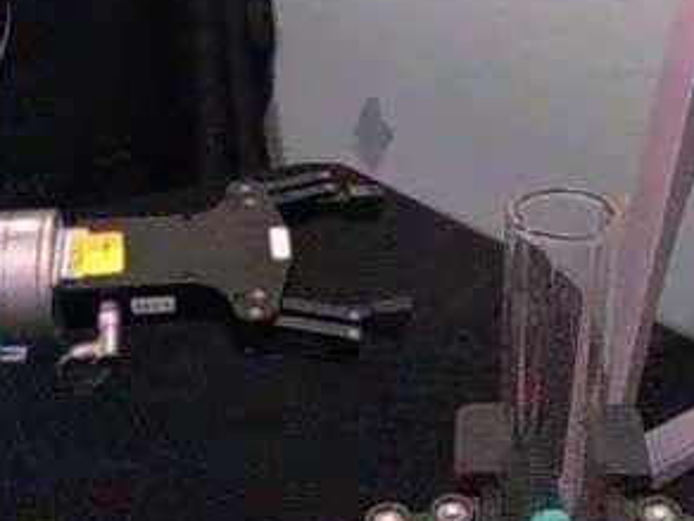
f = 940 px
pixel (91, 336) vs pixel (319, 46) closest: Pixel (91, 336)
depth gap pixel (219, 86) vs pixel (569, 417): 36.1 in
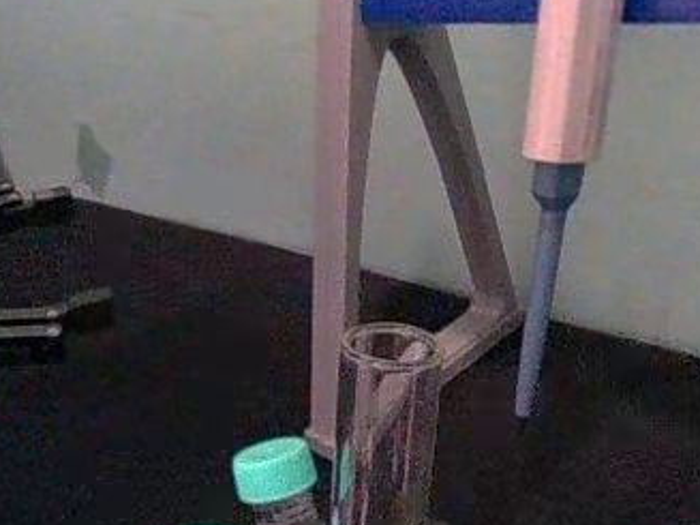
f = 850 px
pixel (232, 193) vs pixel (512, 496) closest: Pixel (512, 496)
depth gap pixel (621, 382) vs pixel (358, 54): 3.0 in
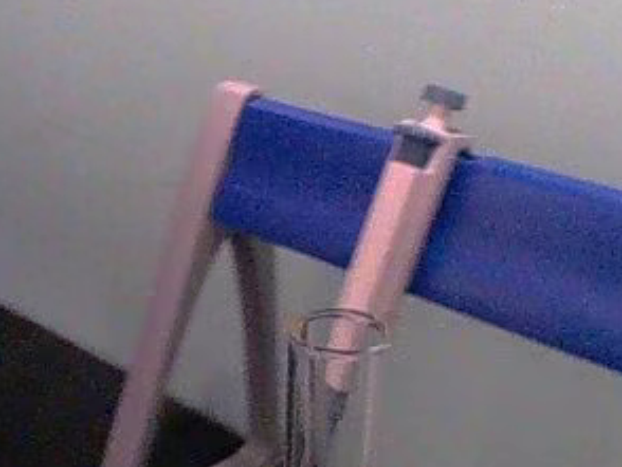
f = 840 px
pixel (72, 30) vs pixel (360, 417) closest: Pixel (360, 417)
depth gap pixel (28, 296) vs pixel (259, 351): 9.2 in
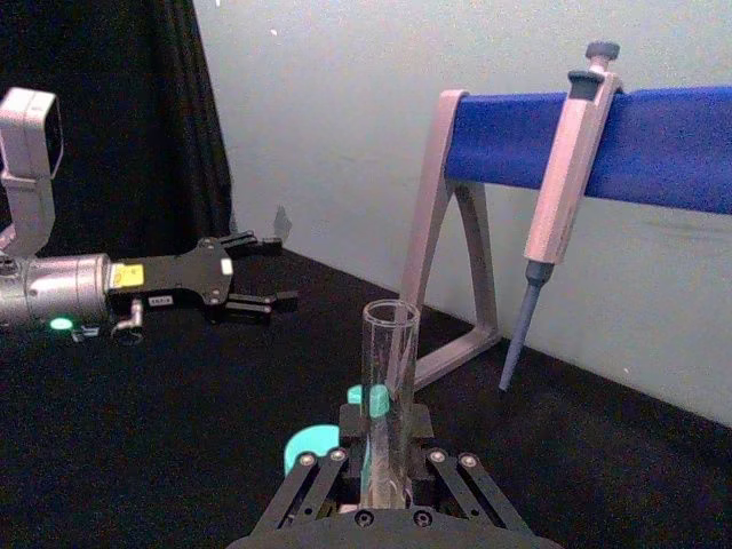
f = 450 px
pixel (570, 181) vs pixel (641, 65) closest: Pixel (570, 181)
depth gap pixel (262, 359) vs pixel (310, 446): 12.0 in
